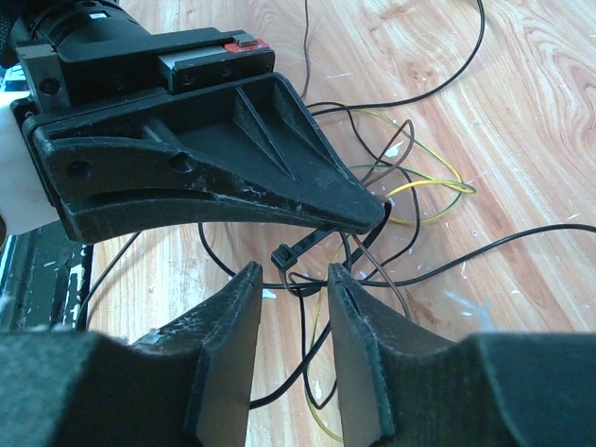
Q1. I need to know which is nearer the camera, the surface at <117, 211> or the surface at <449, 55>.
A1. the surface at <117, 211>

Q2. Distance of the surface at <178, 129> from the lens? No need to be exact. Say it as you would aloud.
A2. fourteen centimetres

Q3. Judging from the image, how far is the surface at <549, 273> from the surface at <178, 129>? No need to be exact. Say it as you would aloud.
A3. twenty-one centimetres

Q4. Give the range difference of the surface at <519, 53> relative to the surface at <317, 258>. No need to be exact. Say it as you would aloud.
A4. six centimetres

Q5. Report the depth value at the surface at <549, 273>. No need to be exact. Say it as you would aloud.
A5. twenty centimetres

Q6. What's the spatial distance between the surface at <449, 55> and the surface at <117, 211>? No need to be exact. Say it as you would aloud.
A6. twenty-nine centimetres

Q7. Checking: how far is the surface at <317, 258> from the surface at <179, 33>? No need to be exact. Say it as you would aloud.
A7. fourteen centimetres

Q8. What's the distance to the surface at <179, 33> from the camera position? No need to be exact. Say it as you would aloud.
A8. fifteen centimetres

